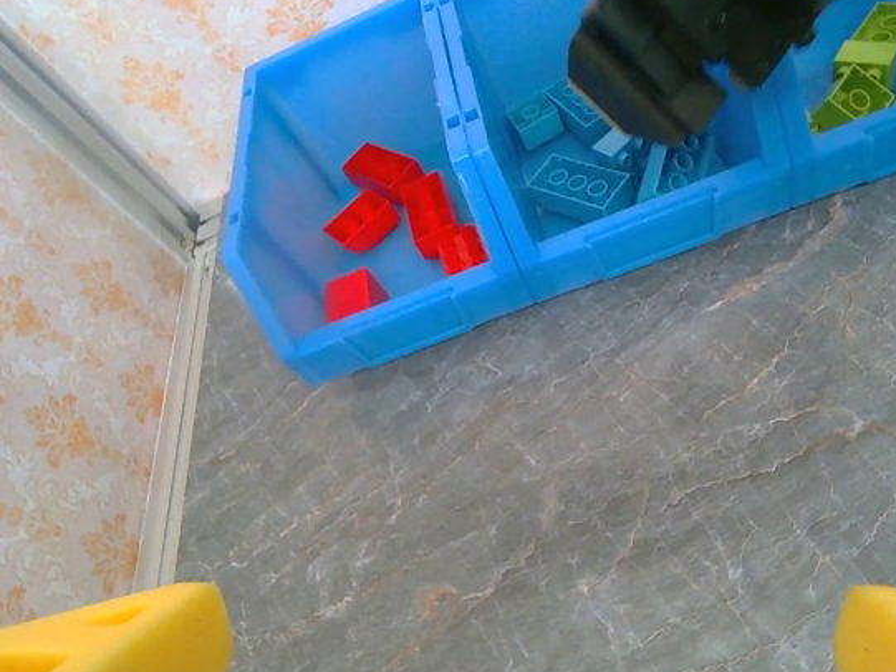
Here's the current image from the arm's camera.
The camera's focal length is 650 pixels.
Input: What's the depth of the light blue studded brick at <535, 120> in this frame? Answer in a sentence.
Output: Relative to the camera, the light blue studded brick at <535, 120> sits at a depth of 18.7 inches.
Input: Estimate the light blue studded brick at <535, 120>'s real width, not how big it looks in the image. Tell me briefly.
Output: The light blue studded brick at <535, 120> measures 1.3 inches across.
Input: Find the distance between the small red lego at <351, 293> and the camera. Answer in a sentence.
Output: The range from the camera to the small red lego at <351, 293> is 16.8 inches.
